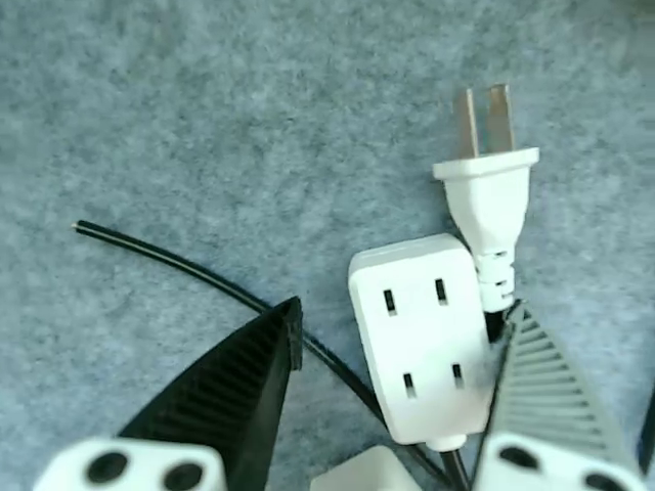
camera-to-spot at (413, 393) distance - 4.8 in
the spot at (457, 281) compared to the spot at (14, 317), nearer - the spot at (457, 281)
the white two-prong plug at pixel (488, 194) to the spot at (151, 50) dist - 3.6 in
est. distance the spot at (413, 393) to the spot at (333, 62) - 3.4 in
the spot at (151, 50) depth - 4.6 in
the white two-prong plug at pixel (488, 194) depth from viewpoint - 4.3 in
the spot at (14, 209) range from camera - 5.0 in
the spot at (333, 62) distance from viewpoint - 4.6 in
